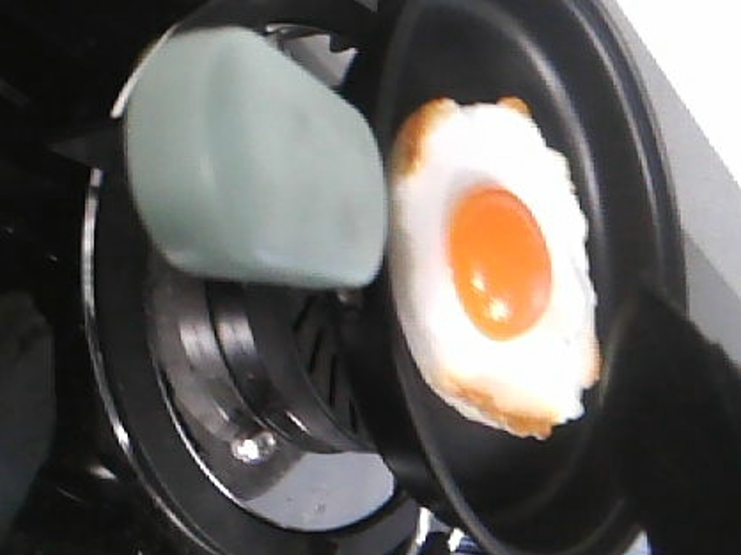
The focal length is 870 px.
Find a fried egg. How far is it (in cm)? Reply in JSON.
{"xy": [490, 279], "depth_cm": 22.5}
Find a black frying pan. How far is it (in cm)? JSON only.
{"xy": [490, 18], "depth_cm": 26.0}
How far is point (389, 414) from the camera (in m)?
0.176
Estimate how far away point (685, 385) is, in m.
0.093
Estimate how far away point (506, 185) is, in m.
0.237
